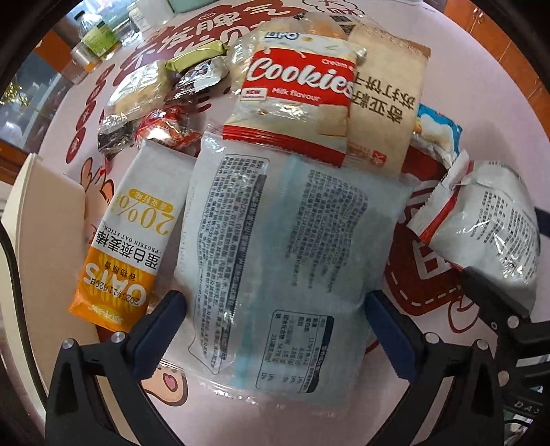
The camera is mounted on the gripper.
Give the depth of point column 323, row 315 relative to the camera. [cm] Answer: 9.4
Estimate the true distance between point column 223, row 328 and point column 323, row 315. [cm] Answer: 4.9
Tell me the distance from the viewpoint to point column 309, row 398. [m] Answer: 0.092
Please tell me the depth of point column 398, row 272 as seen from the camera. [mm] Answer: 106
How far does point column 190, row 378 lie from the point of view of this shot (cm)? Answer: 11.3
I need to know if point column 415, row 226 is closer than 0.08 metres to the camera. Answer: No.
